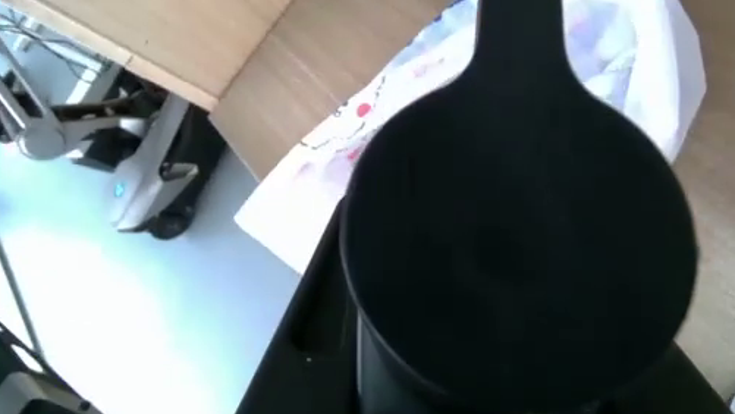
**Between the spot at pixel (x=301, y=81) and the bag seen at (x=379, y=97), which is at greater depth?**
spot at pixel (x=301, y=81)

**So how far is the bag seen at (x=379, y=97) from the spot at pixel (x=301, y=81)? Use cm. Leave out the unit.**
24.7

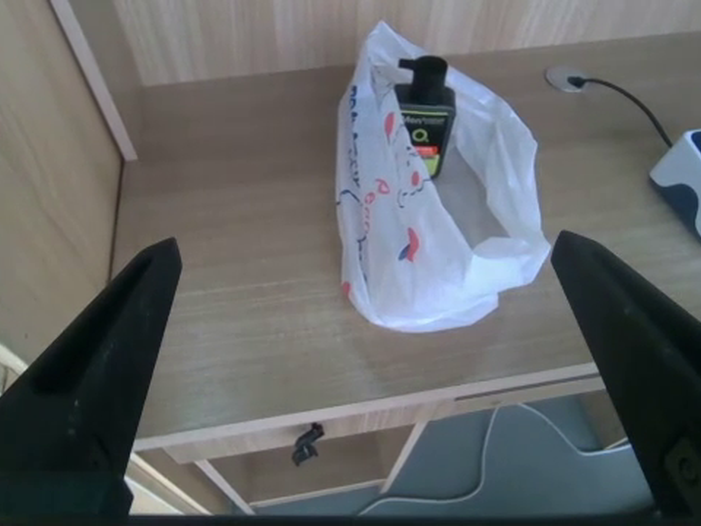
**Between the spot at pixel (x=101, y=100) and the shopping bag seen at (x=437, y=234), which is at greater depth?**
spot at pixel (x=101, y=100)

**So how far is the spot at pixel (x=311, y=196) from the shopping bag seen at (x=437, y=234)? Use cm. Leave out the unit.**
22.0

